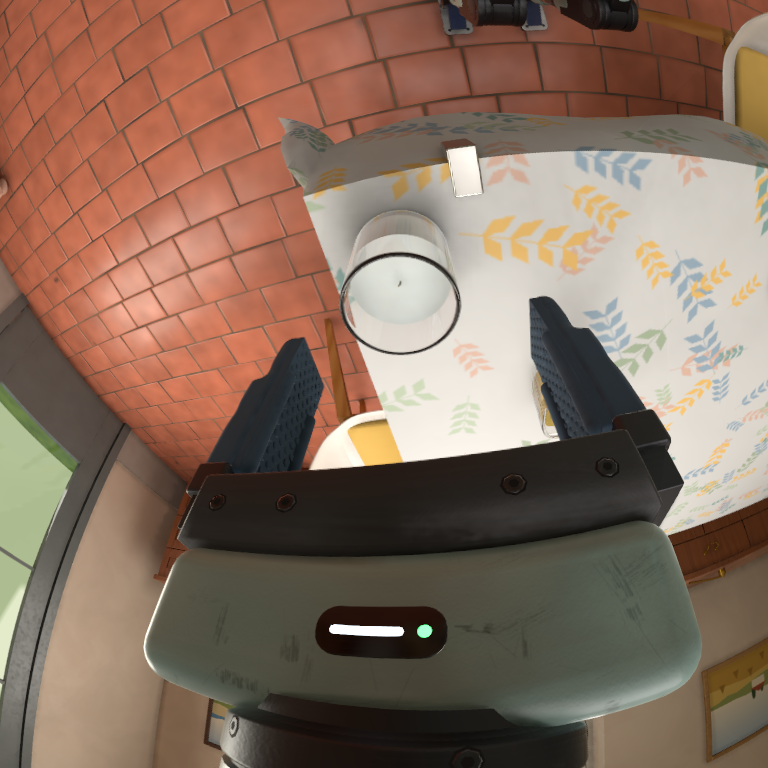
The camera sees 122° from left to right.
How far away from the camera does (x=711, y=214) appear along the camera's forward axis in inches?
8.71

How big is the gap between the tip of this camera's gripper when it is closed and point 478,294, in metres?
0.194

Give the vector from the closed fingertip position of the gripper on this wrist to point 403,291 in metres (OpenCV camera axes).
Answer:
(0.000, -0.052, 0.111)

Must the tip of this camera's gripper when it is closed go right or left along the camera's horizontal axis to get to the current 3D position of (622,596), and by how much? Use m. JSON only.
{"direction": "right", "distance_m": 0.018}

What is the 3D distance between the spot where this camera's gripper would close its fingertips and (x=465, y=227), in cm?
17.4

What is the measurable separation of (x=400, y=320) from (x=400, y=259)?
0.170 ft

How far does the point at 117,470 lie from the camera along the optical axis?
1.709 m

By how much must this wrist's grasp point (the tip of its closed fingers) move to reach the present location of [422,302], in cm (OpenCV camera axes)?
(1.4, -4.5, 11.6)

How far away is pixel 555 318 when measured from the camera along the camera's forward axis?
0.116 metres

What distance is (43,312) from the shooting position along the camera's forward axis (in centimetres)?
122.7

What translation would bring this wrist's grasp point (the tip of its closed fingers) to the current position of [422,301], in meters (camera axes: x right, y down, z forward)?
(0.014, -0.046, 0.116)

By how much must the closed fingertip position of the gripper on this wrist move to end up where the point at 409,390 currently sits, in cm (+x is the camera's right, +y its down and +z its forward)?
(1.4, 2.4, 26.1)

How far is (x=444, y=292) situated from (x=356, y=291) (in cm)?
6.5

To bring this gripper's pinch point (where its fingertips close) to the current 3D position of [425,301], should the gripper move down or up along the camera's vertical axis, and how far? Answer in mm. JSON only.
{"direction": "up", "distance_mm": 46}

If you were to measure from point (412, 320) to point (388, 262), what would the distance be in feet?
0.172

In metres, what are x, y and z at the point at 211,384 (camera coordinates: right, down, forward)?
(-0.791, 0.002, 1.530)

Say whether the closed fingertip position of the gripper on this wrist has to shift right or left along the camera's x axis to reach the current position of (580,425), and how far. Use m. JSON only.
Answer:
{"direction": "right", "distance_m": 0.041}

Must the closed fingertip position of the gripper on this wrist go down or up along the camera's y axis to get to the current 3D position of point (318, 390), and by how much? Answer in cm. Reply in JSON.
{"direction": "down", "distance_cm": 2.0}

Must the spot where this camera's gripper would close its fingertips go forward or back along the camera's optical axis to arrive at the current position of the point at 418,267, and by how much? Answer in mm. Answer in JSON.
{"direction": "forward", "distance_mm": 96}

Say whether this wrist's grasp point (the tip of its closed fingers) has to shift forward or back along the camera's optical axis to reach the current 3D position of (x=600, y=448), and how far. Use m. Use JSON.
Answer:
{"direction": "back", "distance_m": 0.094}
